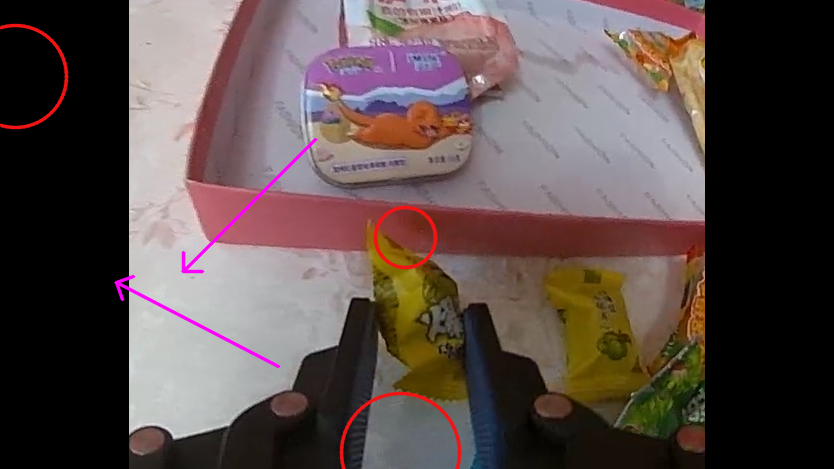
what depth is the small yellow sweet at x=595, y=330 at Around 13.0 centimeters
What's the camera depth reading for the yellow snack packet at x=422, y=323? Around 11.2 centimeters
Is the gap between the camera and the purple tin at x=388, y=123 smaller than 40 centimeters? Yes
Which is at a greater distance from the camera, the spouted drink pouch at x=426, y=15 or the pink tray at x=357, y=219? The spouted drink pouch
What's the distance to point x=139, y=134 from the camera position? Around 16.2 centimeters
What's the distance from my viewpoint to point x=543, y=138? Around 19.5 centimeters
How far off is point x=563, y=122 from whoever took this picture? Around 20.3 centimeters
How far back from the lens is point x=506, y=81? Around 21.1 centimeters
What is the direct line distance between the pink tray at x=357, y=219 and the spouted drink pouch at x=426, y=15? Around 10.0 centimeters
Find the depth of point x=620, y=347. Around 12.9 centimeters
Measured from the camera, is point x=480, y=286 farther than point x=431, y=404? Yes
